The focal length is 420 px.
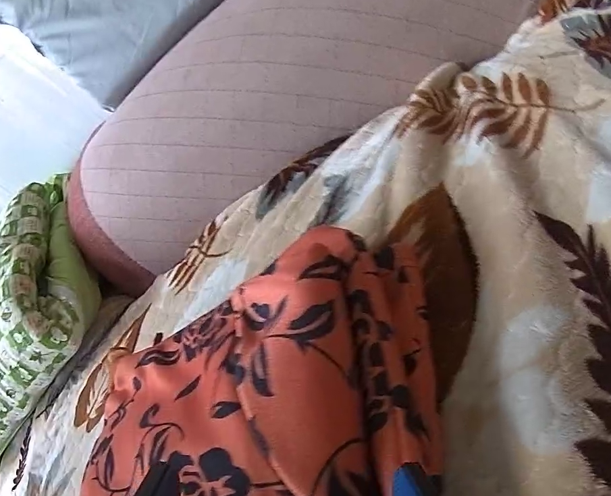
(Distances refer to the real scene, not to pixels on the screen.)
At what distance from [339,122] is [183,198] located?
210 millimetres

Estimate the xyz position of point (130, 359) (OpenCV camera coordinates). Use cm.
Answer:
(-13.4, 8.0, 28.7)

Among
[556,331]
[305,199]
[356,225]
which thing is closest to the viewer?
[556,331]

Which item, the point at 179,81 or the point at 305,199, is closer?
the point at 305,199

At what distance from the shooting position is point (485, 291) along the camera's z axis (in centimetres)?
18.9

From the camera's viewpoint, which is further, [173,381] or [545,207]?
[173,381]

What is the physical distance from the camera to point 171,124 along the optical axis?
18.50 inches

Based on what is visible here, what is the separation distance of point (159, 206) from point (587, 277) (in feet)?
1.559

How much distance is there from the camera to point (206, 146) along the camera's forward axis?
468 millimetres

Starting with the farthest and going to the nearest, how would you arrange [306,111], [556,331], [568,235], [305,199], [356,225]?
[306,111] → [305,199] → [356,225] → [568,235] → [556,331]

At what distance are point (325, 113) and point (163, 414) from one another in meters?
0.348

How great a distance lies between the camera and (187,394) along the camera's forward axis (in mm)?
207

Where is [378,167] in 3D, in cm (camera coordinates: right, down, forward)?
(5.4, -6.2, 30.3)

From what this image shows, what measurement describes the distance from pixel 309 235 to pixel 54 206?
66.0 cm

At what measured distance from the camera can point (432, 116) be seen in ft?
1.019

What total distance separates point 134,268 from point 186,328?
1.099 feet

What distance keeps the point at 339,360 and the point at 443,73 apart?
0.313m

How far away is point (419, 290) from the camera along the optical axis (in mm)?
206

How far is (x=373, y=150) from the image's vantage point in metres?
0.352

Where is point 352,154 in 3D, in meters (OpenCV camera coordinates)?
(0.043, -0.088, 0.376)

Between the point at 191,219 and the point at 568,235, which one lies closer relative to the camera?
the point at 568,235

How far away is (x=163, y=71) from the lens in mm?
489

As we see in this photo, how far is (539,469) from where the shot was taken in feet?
0.383
